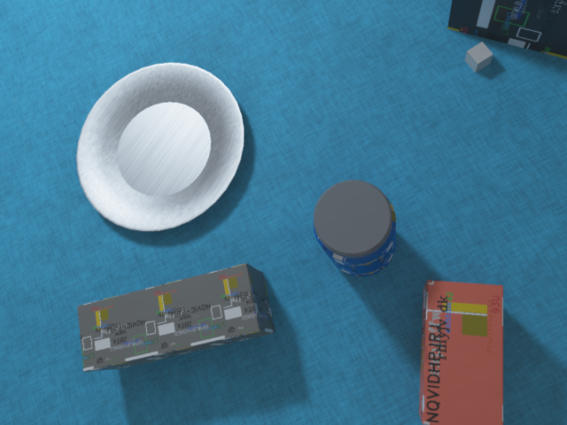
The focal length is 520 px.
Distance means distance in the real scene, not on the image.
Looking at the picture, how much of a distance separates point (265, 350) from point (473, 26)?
42.9 centimetres

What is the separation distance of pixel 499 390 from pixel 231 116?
40.5 centimetres

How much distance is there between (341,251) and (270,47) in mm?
326

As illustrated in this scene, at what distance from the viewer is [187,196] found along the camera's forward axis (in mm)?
622

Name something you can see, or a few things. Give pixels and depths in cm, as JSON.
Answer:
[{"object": "plate", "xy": [159, 147], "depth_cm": 65.1}, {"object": "jar", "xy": [356, 227], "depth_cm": 45.1}, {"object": "box", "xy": [174, 319], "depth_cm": 52.4}]

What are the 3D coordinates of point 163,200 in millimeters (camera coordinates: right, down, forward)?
(-144, -14, 629)

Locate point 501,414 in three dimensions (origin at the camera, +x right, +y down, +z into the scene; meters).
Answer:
(0.182, 0.169, 0.438)

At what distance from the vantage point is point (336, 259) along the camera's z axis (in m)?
0.476

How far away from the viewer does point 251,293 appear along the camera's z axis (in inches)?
20.25

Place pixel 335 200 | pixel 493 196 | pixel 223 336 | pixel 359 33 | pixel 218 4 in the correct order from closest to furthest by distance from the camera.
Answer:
pixel 335 200, pixel 223 336, pixel 493 196, pixel 359 33, pixel 218 4

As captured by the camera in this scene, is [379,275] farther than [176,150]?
No

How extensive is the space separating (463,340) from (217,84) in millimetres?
401

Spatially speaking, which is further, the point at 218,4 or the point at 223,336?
the point at 218,4

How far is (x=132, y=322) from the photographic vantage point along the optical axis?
0.532 metres

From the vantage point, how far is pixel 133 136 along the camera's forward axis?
66.2 cm

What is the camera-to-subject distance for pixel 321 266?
1.895ft

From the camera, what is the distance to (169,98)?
2.176 feet

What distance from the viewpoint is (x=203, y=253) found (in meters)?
0.609
